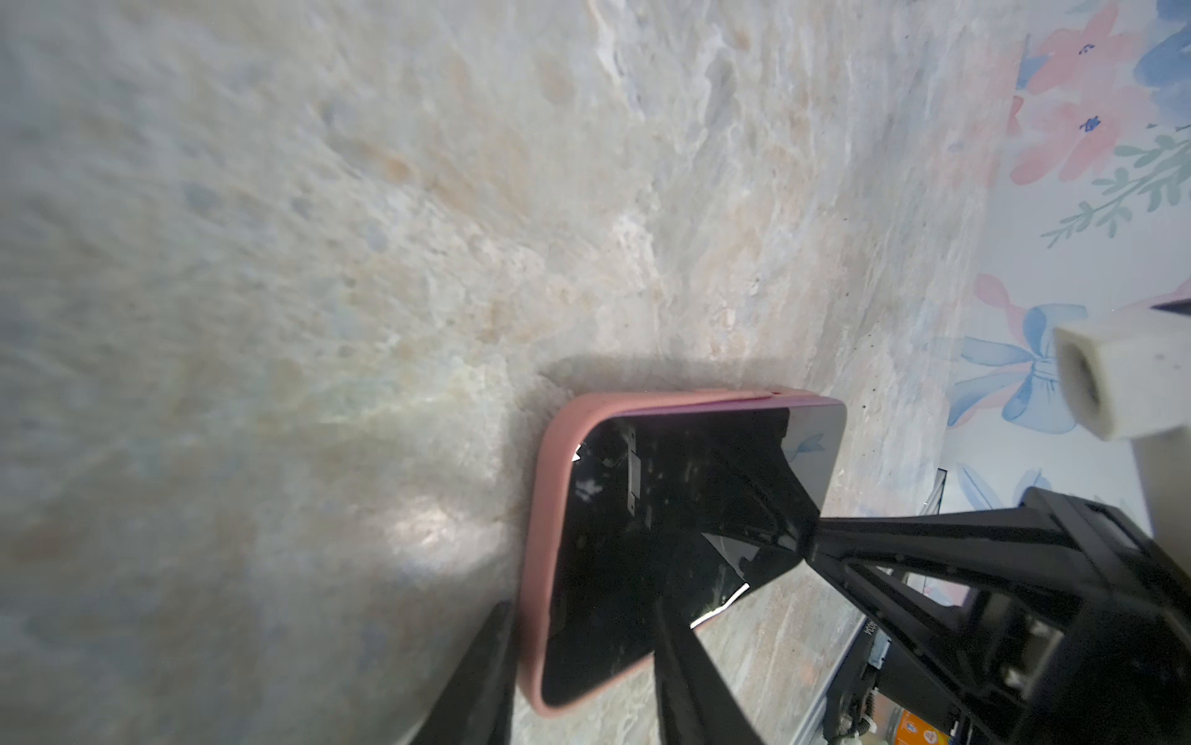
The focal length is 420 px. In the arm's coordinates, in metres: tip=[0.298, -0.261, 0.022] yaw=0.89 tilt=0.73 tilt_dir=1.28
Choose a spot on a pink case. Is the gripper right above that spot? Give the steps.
Pink case: at (538, 516)
Spot straight below the gripper: (576, 618)
Gap right in the picture: about -0.006 m
Gap up in the picture: about 0.023 m
Picture right, in the arm's axes = (cos(yaw), sin(yaw)) = (cos(0.89), sin(0.89)) = (0.629, 0.777)
Picture up, in the arm's axes = (-sin(yaw), cos(yaw)) = (-0.777, 0.629)
Move = gap right * picture right + gap up * picture up = -0.006 * (0.629, 0.777) + 0.023 * (-0.777, 0.629) = (-0.022, 0.010) m
Goal = tip + move = (0.298, -0.261) + (-0.022, 0.010) = (0.276, -0.251) m
Distance to move = sqrt((-0.022)^2 + 0.010^2) = 0.024 m
Lined up (within 0.02 m)? 0.024 >= 0.02, so no
